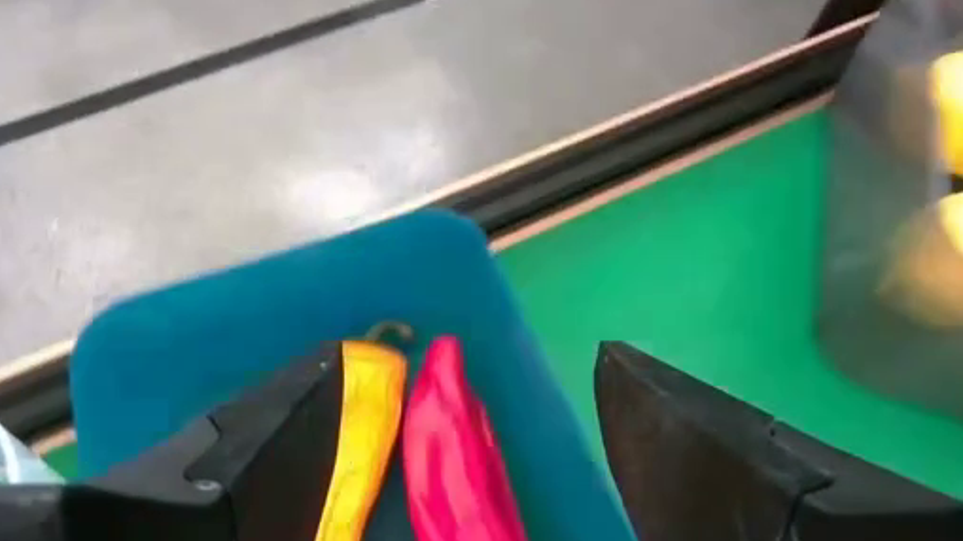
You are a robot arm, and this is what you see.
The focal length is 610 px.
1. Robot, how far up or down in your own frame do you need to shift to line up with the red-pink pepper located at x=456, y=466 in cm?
6.5 down
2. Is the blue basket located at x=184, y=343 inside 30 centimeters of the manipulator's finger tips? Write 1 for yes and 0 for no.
1
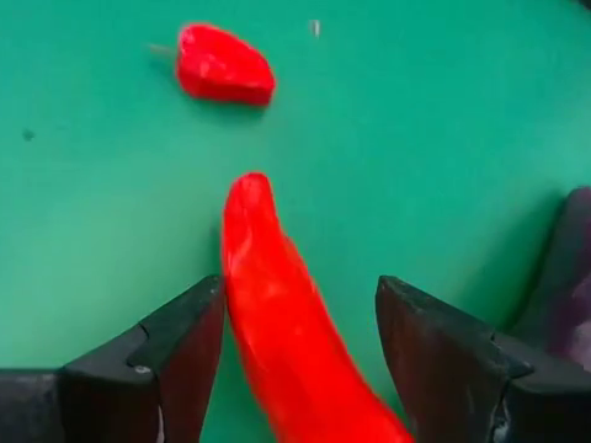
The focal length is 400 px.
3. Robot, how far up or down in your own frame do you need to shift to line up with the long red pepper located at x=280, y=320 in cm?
0.8 down
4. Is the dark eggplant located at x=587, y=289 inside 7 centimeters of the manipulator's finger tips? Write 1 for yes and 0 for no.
0
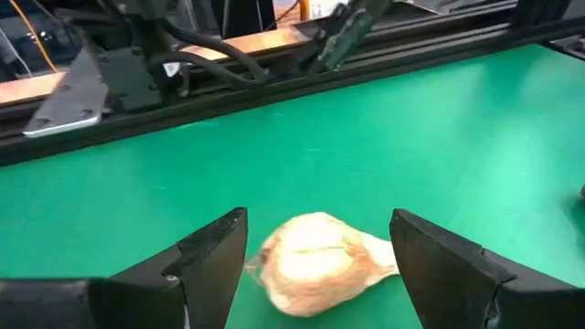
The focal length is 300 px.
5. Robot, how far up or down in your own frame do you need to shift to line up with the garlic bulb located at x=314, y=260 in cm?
1.2 down
